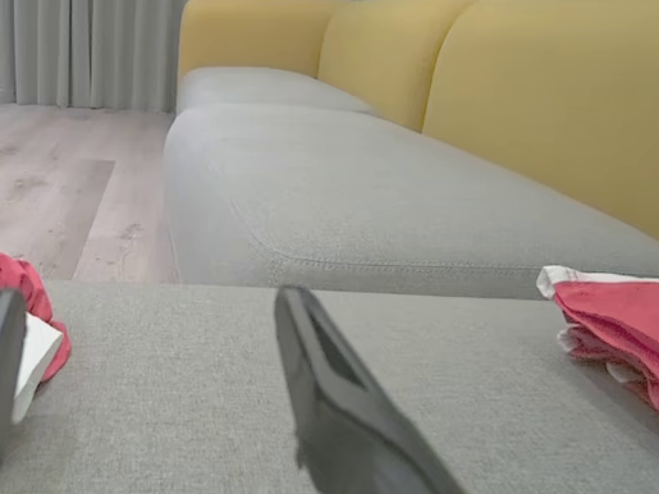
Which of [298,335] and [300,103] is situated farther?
[300,103]

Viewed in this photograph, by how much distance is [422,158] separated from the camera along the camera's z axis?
1.118 metres

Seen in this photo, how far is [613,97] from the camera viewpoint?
1.117 m

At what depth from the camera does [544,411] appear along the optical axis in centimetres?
36.9

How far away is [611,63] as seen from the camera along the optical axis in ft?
3.723

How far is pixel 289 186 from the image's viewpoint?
866 mm

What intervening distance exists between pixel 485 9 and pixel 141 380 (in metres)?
1.494

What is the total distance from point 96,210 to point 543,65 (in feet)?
3.823

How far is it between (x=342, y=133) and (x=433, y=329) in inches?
32.86

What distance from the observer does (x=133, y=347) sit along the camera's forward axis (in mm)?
361

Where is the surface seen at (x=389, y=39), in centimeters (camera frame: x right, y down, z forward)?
(17.6, -64.7, 207.9)

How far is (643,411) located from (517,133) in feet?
3.421

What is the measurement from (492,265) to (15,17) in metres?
3.421

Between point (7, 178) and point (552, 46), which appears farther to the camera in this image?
point (7, 178)

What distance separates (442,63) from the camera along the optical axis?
1.733 m

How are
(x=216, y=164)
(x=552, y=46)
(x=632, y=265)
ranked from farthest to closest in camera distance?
1. (x=552, y=46)
2. (x=216, y=164)
3. (x=632, y=265)

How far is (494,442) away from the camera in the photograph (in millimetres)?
333

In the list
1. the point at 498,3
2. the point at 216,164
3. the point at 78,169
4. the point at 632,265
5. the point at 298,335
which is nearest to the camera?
the point at 298,335

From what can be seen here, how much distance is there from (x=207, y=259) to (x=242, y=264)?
0.447 ft

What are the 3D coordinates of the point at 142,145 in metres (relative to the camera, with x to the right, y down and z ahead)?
(-0.810, -0.457, 2.690)

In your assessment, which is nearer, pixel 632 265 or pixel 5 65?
pixel 632 265

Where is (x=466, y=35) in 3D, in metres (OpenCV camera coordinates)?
(0.312, -0.504, 1.635)

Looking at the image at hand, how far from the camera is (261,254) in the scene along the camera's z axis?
71.7cm
